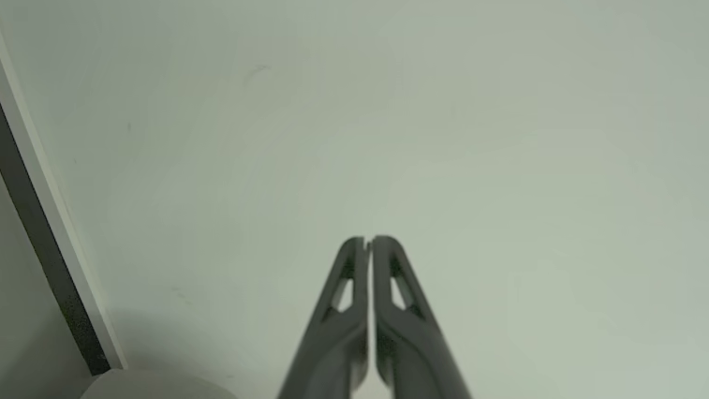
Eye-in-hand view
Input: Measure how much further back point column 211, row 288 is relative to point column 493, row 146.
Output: 5.0 inches
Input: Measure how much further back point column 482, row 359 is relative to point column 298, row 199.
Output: 6.1 inches
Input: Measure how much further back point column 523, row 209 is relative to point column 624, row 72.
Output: 3.9 inches
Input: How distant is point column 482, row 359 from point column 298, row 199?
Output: 17.6 inches
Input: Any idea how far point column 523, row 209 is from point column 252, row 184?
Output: 15.1 inches
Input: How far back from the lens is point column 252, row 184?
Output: 25.0 inches
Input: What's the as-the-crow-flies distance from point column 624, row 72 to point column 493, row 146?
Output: 6.9 inches
